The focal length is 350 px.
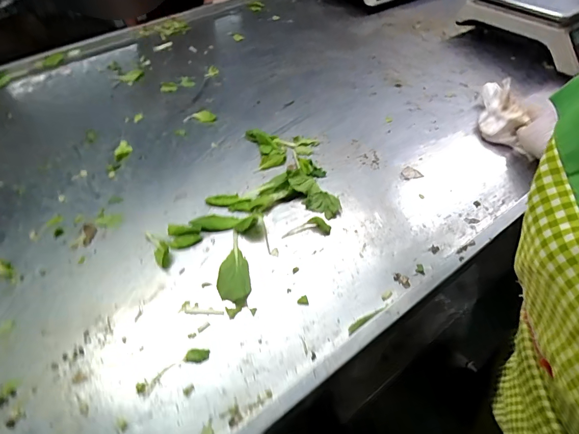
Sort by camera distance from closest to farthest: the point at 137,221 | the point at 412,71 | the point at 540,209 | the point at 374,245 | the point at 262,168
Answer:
the point at 540,209
the point at 374,245
the point at 137,221
the point at 262,168
the point at 412,71

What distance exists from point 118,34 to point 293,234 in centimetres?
89.0

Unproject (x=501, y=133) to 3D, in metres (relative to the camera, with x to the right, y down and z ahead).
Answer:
(0.380, -0.150, 0.632)

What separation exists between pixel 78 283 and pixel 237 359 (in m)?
0.257

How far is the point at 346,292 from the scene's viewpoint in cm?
46.5

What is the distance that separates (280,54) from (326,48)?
0.126 metres

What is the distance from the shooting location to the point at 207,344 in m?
0.424

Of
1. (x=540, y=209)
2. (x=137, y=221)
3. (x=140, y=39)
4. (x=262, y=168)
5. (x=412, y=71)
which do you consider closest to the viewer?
(x=540, y=209)

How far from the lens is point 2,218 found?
58.0cm

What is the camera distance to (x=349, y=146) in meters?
0.657

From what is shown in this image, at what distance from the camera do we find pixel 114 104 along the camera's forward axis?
76.7 centimetres

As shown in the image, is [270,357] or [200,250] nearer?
[270,357]

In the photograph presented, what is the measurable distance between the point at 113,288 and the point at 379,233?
384mm

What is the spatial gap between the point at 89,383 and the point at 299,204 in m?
0.364

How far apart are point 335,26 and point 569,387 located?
103.7 centimetres

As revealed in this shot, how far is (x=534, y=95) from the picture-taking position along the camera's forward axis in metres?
0.721

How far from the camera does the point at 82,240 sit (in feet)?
1.780

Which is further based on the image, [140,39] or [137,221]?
[140,39]

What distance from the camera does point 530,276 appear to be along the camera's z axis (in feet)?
0.780

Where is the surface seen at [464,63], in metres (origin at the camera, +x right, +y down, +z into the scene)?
(0.410, -0.360, 0.827)

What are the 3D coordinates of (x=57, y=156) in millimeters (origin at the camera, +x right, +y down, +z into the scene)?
(-449, -118, 683)

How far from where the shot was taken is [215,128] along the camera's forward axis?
0.724 metres

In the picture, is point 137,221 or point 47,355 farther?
point 137,221
